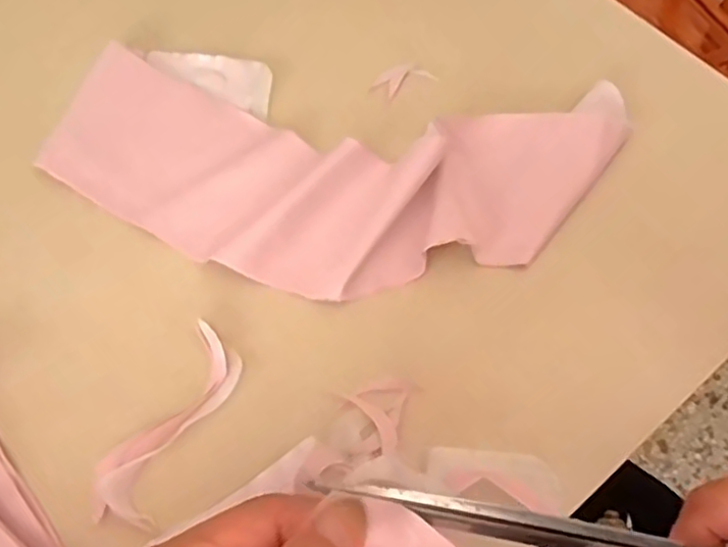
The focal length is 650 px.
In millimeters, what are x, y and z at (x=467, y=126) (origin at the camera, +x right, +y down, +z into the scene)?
(64, -91, 400)

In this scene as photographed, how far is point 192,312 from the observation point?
36.0 centimetres

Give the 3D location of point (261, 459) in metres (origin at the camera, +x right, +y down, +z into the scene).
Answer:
(-0.053, 0.096, 0.332)

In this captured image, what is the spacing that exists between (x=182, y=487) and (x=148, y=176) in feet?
0.607

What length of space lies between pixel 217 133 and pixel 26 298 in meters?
0.149

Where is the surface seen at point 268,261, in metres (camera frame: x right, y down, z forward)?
(-0.055, -0.007, 0.370)

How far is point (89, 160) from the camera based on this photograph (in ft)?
1.303

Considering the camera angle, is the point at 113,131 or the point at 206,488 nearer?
the point at 206,488

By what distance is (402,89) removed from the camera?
1.426ft

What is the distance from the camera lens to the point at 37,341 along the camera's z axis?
1.174ft

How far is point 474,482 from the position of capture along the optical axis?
0.984ft

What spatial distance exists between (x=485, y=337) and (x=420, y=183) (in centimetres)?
9.7

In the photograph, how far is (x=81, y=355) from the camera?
35.6cm

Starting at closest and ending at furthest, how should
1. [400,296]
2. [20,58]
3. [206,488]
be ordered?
1. [206,488]
2. [400,296]
3. [20,58]

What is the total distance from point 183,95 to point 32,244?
0.132m

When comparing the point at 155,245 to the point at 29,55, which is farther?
the point at 29,55

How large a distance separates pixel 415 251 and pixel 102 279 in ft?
0.594

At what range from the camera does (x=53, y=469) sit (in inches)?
12.84

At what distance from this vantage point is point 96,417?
33.9cm

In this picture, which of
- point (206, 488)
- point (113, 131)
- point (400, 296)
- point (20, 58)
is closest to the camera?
point (206, 488)

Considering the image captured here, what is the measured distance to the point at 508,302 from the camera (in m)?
0.368

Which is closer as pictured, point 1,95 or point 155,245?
point 155,245

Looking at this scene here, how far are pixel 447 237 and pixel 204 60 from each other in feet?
0.701
